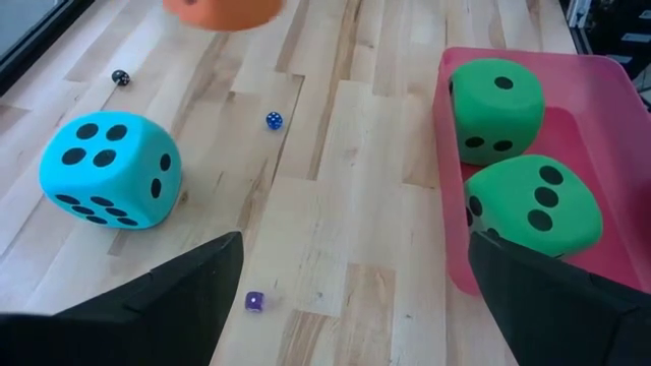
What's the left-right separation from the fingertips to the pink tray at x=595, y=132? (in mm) right: 285 millimeters
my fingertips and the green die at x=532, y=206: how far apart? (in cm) 18.5 centimeters
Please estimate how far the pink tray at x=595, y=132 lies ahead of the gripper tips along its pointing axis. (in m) 0.264 meters
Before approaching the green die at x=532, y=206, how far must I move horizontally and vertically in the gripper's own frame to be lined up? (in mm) right: 136 millimeters; down: 39 millimeters
